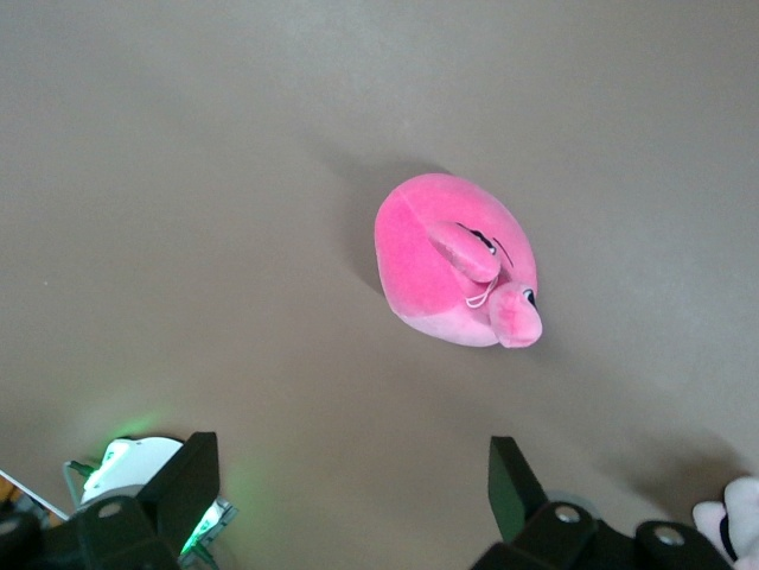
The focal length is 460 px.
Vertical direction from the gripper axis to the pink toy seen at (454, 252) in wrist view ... up
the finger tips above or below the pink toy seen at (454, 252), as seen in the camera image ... below
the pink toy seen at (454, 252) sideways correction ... 2.5 in right
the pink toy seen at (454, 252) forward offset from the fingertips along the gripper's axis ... 7.3 in
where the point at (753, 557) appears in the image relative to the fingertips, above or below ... below
